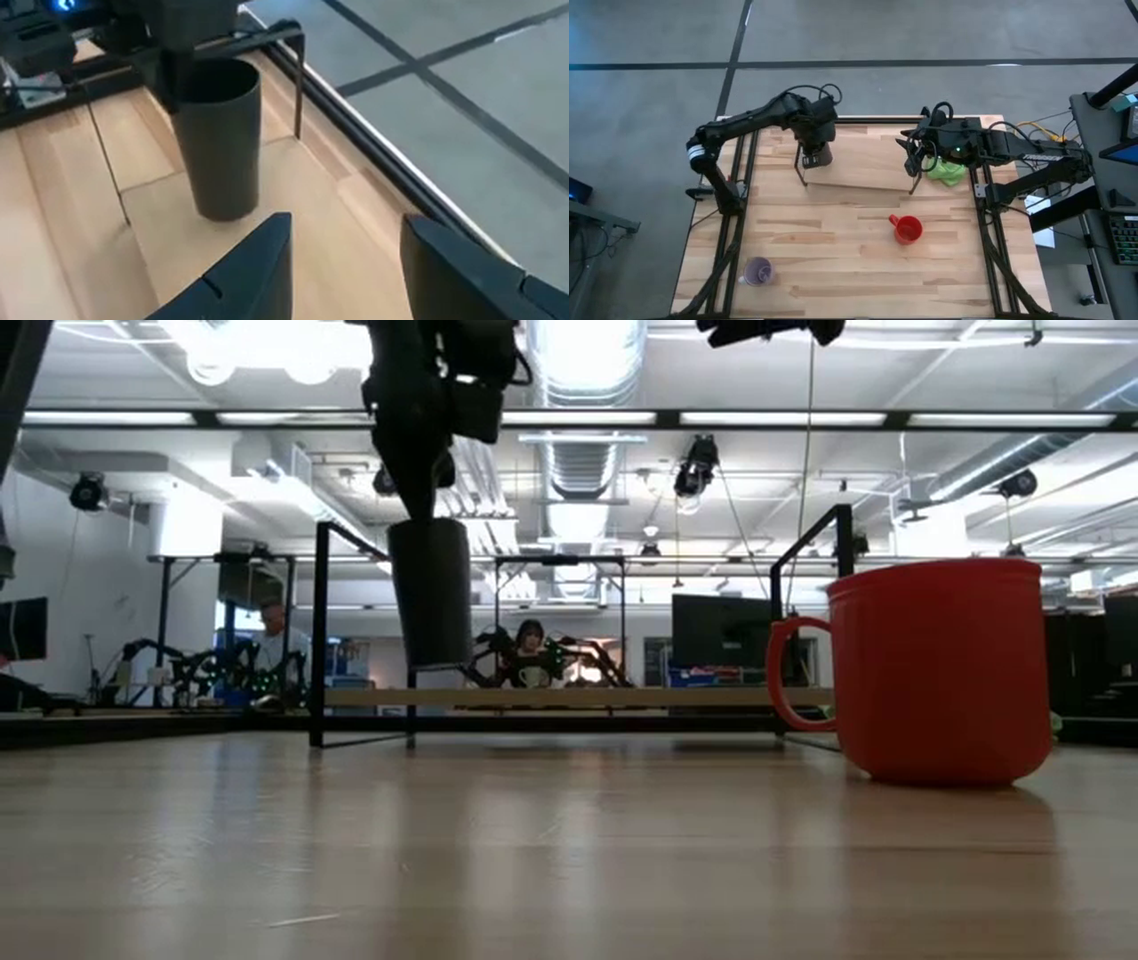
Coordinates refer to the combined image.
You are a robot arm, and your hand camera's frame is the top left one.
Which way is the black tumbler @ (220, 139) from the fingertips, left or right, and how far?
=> left by 8.5 cm
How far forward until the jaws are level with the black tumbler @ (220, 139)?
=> 28.5 cm
